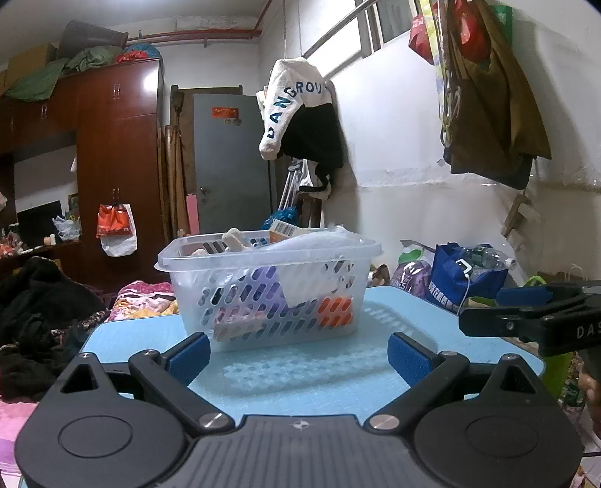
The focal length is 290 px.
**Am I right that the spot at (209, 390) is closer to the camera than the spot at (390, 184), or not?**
Yes.

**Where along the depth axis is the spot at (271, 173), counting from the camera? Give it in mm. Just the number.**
2999

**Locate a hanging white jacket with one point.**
(294, 103)

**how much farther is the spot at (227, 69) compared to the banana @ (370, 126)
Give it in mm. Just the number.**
Banana not found.

